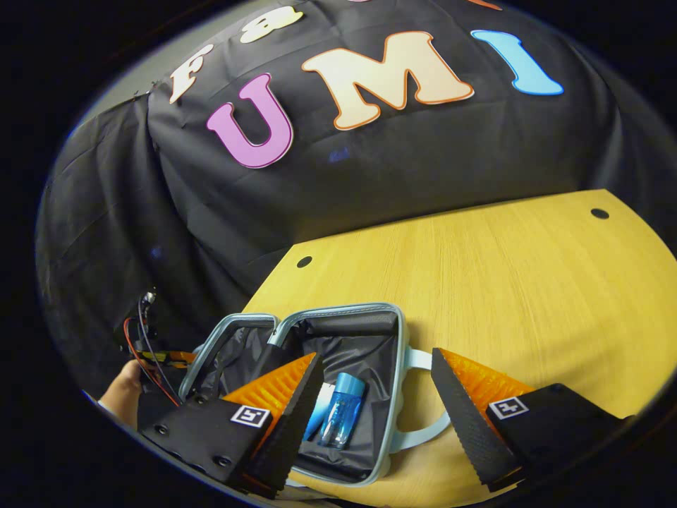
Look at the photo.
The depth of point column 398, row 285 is 17.7 inches.
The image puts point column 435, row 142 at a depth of 18.5 inches.
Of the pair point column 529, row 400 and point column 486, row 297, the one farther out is point column 486, row 297.
